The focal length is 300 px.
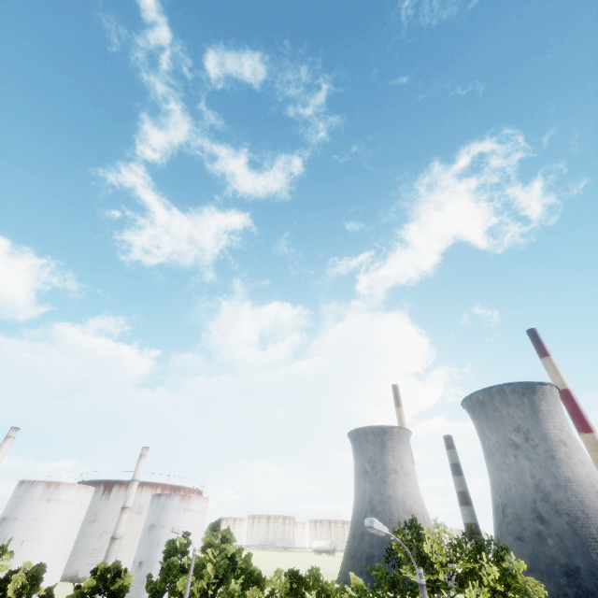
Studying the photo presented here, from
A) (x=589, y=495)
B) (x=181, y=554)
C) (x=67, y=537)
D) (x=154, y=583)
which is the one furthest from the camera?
(x=589, y=495)

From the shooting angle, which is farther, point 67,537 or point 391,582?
point 67,537

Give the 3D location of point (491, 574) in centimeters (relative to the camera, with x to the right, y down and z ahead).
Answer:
(881, 1257, 1366)

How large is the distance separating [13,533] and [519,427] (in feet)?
349

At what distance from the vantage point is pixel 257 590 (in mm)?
23969

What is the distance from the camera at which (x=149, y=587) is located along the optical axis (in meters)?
35.5

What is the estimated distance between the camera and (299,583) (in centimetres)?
2344

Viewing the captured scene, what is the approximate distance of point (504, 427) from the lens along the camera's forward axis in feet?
252

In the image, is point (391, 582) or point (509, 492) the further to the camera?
point (509, 492)

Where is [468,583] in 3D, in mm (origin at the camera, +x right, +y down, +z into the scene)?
(7444, 12489, 13125)

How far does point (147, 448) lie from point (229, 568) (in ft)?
151

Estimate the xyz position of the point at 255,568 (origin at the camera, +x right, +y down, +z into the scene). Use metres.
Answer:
(-5.13, 31.81, 35.28)

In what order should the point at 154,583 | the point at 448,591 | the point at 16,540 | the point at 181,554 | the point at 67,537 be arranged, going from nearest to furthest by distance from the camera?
the point at 448,591 < the point at 154,583 < the point at 181,554 < the point at 16,540 < the point at 67,537

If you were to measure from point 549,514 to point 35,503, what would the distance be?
328 ft

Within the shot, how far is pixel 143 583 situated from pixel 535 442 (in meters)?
89.6

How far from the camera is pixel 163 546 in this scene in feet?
198

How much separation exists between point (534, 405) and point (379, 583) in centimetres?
8160

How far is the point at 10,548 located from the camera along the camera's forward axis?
49.2 metres

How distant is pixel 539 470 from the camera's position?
68000mm

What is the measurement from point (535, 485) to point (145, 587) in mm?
77900

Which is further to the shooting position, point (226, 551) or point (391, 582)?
point (226, 551)

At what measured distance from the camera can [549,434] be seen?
71812 millimetres

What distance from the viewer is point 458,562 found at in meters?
13.9
